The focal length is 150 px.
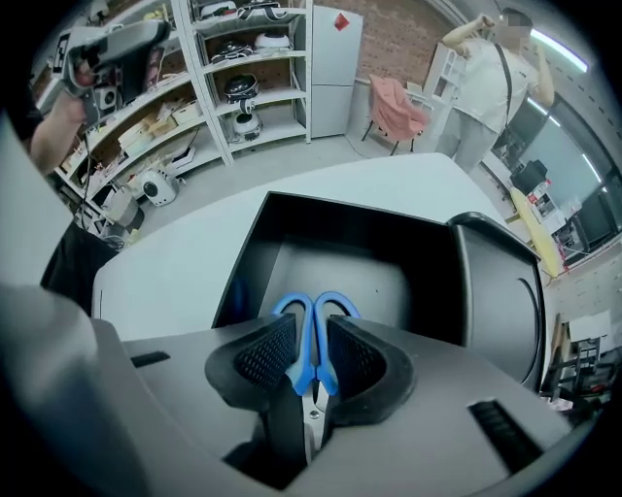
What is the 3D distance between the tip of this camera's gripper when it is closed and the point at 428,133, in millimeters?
3928

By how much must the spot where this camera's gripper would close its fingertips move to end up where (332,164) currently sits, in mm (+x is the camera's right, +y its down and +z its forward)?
(236, -922, 1392)

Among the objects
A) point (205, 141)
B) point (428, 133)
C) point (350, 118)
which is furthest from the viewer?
point (428, 133)

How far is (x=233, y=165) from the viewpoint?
147.9cm

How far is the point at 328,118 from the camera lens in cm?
152.2

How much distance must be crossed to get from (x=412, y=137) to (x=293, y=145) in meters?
1.522

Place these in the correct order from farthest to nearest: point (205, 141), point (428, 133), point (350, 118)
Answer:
point (428, 133), point (350, 118), point (205, 141)

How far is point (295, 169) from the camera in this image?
57.04 inches

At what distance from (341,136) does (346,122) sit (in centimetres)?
20.0

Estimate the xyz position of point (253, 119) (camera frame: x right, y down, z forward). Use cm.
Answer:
(-66.1, -139.3, 130.5)

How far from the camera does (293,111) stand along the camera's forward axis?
67.00 inches

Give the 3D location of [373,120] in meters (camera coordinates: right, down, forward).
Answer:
(0.775, -1.543, 1.455)

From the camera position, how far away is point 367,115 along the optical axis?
157.3cm

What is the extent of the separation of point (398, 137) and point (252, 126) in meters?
1.698

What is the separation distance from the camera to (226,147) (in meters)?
1.313

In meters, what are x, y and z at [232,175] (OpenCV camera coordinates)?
(-0.863, -0.746, 1.413)

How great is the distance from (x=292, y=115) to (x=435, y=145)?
8.591ft

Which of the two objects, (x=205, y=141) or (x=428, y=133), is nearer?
(x=205, y=141)

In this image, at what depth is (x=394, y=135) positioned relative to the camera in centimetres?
137.9

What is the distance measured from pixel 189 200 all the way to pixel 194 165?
1.421ft

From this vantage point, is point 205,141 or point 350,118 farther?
point 350,118

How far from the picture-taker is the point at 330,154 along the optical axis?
5.163 feet

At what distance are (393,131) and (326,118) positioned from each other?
0.827m

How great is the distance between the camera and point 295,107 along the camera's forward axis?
1.590 metres

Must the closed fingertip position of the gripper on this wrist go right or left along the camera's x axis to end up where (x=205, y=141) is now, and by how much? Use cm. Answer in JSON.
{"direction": "left", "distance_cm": 139.5}
